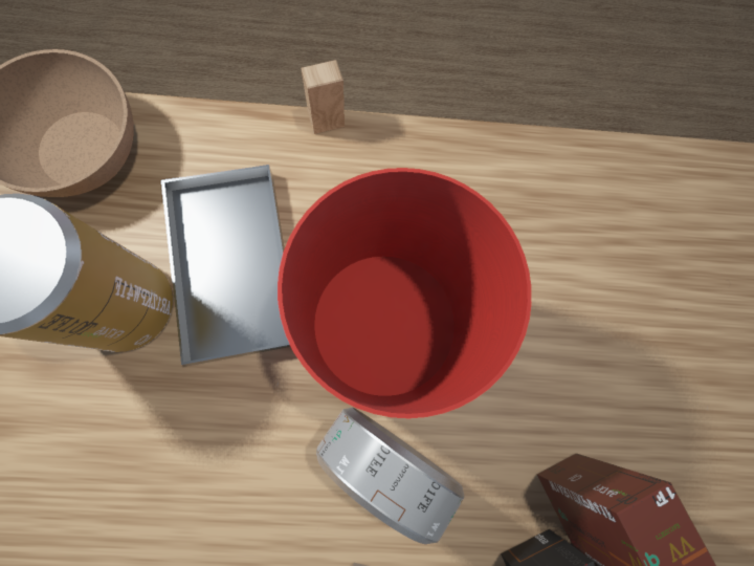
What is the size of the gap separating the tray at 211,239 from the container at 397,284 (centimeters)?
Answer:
1.0 cm.
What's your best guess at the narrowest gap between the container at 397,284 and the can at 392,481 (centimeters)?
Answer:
0.6 cm.
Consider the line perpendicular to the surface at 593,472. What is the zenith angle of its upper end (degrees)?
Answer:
90°.
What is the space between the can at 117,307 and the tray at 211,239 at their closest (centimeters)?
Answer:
0.5 cm.
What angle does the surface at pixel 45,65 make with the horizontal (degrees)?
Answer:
77°.
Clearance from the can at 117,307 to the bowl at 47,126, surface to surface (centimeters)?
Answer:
4.0 cm.
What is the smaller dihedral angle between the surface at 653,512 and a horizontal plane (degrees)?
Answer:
0°.
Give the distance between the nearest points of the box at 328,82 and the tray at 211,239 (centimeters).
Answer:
4.5 cm.
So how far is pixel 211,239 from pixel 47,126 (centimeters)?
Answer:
15.1 cm.
